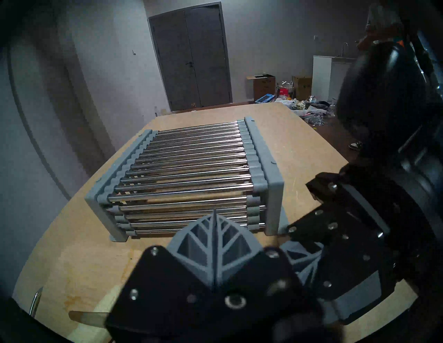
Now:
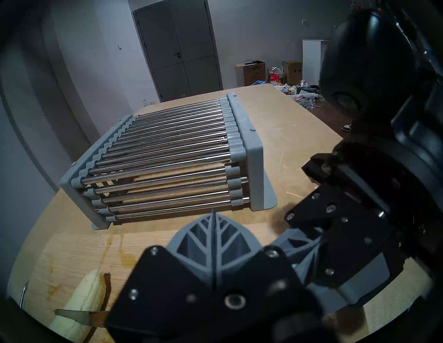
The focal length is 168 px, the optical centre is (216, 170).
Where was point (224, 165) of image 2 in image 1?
[245, 194]
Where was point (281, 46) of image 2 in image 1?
[292, 61]
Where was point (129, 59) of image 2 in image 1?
[143, 65]
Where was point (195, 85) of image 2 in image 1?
[205, 94]
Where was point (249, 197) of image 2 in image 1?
[265, 223]
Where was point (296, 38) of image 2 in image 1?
[307, 53]
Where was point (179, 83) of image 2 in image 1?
[190, 92]
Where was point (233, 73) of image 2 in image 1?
[243, 85]
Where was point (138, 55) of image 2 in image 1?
[152, 62]
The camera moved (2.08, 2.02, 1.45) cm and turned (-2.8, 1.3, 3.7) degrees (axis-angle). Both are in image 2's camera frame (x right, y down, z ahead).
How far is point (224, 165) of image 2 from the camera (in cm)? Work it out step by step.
In image 1: (245, 194)
Lens distortion: small
With the camera's turn undone = (245, 194) rotated by (2.8, -1.3, -3.7) degrees = (242, 184)
Parallax in y = 184 - 165 = 19 px
Pixels from centre = 184 - 170 = 14 px
Depth = (focal length * move down - pixels from centre * move ahead) / parallax = (168 * 2.02 - 14 * 1.45) / 19 = (339.36 - 20.3) / 19 = 319.06 / 19 = 16.8 cm
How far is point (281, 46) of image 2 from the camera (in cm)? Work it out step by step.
In image 1: (292, 61)
Lens distortion: too large to triangulate
Depth: about 325.9 cm
